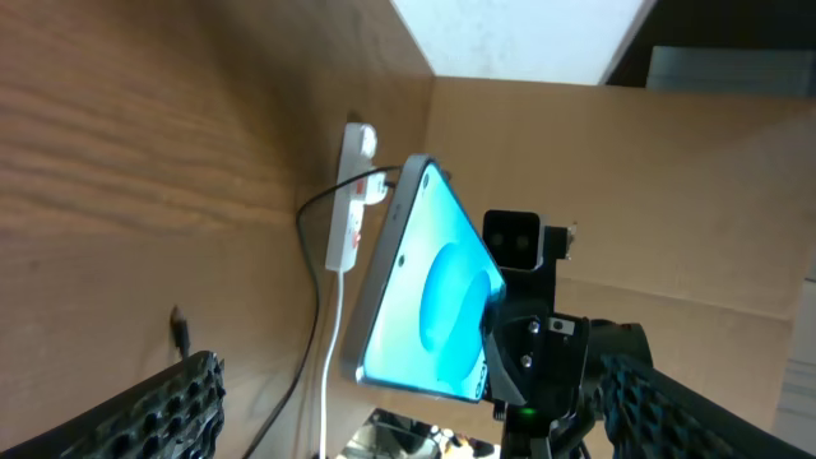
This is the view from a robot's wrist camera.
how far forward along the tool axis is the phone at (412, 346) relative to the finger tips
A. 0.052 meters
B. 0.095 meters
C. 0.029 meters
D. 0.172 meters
C. 0.029 meters
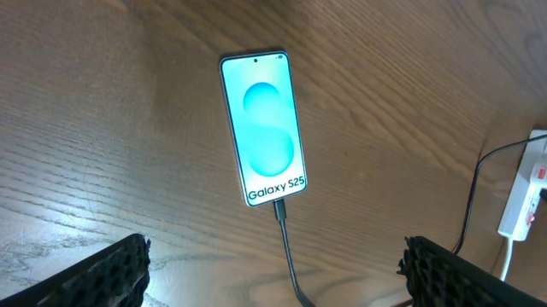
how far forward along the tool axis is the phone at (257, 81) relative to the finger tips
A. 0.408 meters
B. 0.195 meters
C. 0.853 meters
B. 0.195 meters
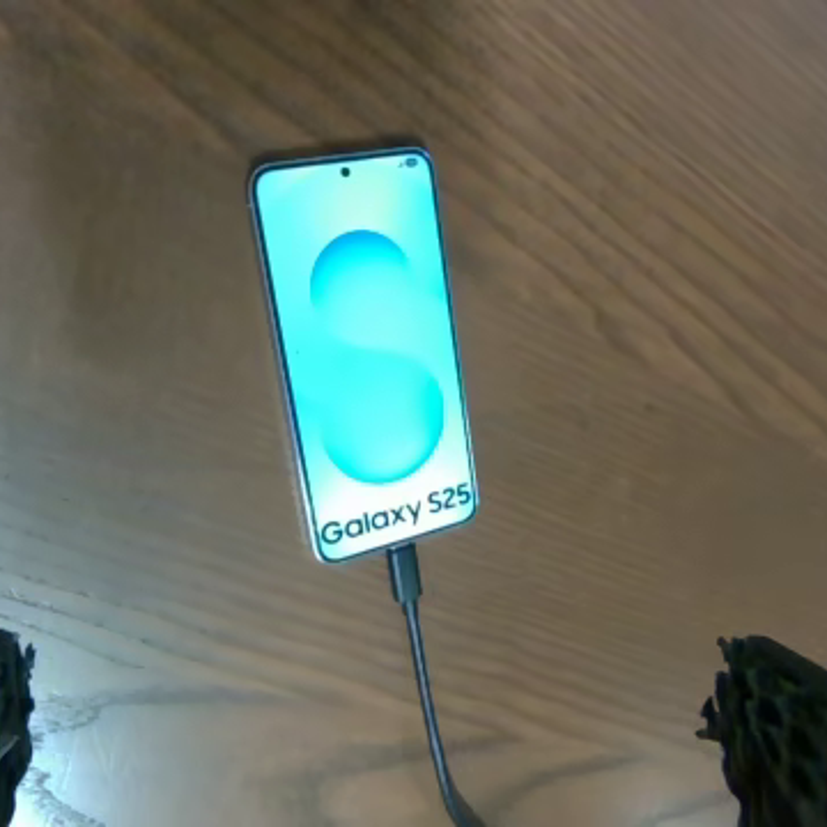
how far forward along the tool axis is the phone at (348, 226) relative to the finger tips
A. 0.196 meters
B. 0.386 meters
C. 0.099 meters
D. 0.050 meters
A. 0.196 meters
